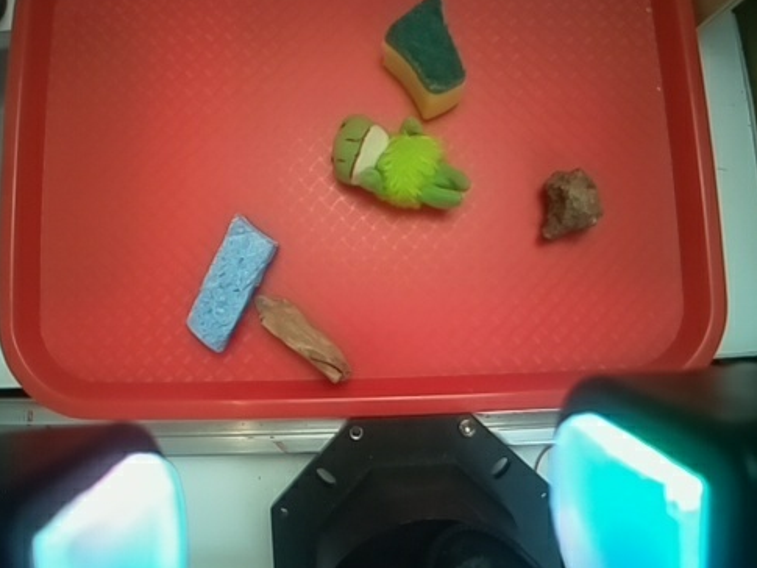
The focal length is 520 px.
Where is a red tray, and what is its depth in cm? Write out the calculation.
Position in the image: (39, 172)
Opposite edges: (4, 165), (711, 153)
Size in pixels = √((711 − 4)² + (165 − 153)²) = 707 px
Actual size ≈ 41.4 cm
Distance = focal length × actual size ÷ size in pixels = 520 × 41.4 ÷ 707 = 30.4 cm
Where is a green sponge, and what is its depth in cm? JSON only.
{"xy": [428, 55], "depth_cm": 28.3}
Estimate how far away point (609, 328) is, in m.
0.296
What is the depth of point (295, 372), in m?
0.291
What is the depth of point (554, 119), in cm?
30.4
